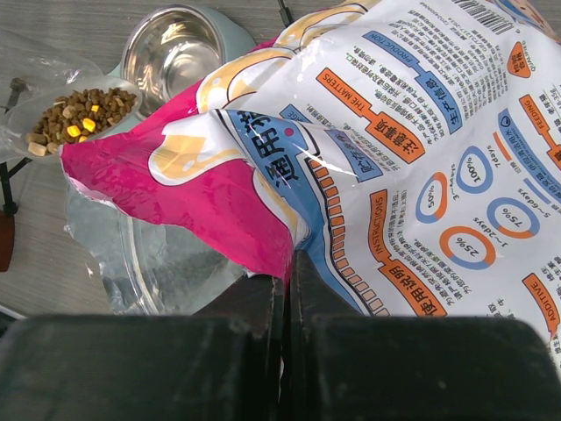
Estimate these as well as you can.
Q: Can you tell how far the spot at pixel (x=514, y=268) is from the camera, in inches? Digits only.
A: 6.7
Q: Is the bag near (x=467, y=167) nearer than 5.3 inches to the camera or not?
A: no
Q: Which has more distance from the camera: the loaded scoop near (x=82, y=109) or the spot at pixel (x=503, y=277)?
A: loaded scoop near (x=82, y=109)
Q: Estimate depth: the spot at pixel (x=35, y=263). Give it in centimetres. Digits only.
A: 58.2
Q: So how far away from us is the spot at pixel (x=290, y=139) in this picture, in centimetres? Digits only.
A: 13.9
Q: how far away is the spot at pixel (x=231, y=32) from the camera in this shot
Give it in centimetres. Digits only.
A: 40.1
